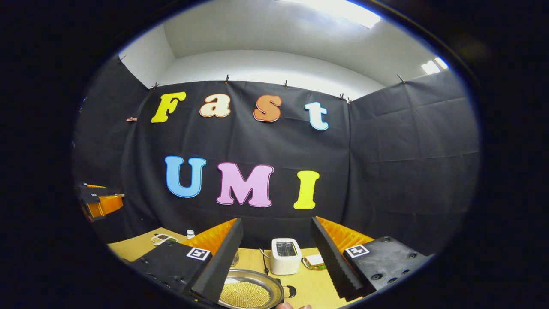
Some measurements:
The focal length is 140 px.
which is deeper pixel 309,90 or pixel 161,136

pixel 309,90

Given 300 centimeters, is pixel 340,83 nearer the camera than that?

Yes.

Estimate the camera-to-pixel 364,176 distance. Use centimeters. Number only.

85.1

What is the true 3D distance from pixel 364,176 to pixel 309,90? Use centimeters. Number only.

95.8

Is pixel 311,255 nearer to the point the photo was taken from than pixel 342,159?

Yes.

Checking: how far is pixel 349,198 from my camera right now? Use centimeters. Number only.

92.3

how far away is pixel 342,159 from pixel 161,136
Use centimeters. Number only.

143.4

